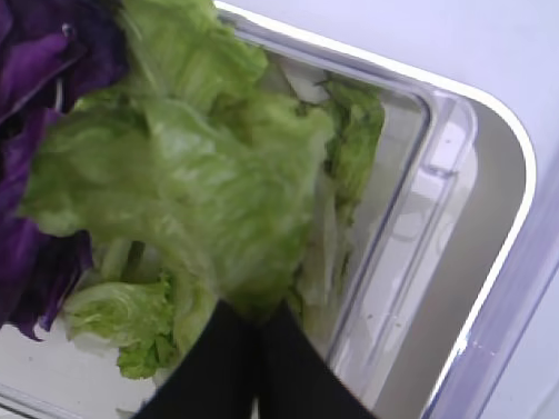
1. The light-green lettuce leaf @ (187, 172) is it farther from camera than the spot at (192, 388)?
yes
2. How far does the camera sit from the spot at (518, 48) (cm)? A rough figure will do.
approximately 18 cm
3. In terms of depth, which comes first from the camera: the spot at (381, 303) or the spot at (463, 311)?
the spot at (381, 303)
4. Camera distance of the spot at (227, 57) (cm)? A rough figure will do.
approximately 14 cm
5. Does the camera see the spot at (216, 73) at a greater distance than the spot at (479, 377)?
no
